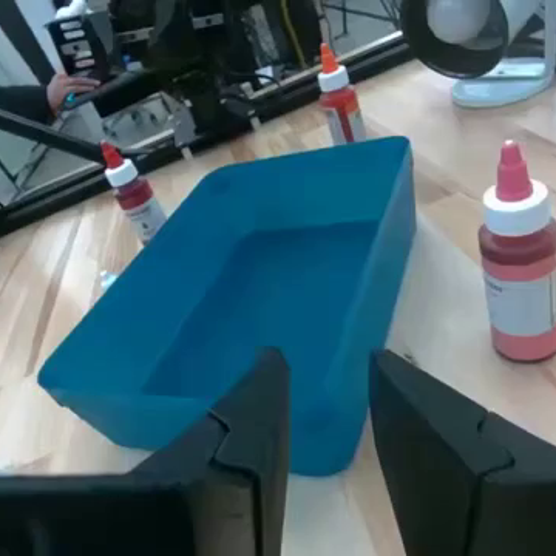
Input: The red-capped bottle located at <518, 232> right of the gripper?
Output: Yep.
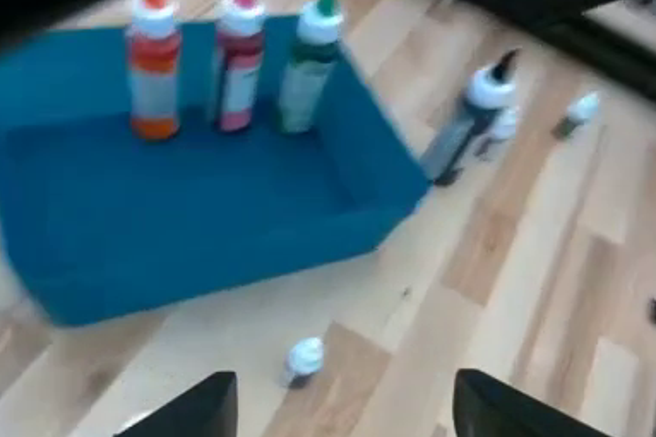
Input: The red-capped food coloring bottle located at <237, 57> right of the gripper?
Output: Nope.
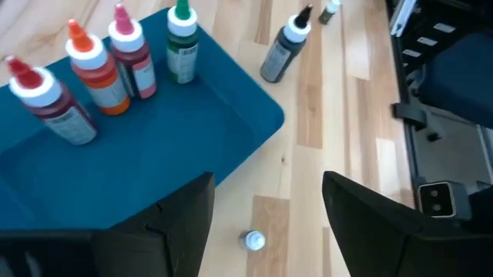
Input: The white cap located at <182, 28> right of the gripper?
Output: Nope.
